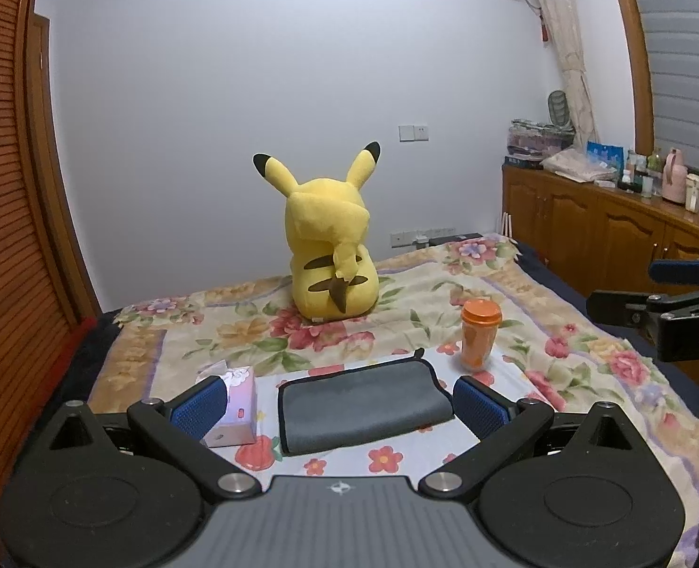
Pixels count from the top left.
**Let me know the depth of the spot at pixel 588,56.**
127 centimeters

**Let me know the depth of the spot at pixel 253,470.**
47 centimeters

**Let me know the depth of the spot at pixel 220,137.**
153 centimeters

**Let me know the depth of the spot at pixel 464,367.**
66 centimeters

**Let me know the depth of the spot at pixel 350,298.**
87 centimeters

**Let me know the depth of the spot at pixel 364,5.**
139 centimeters

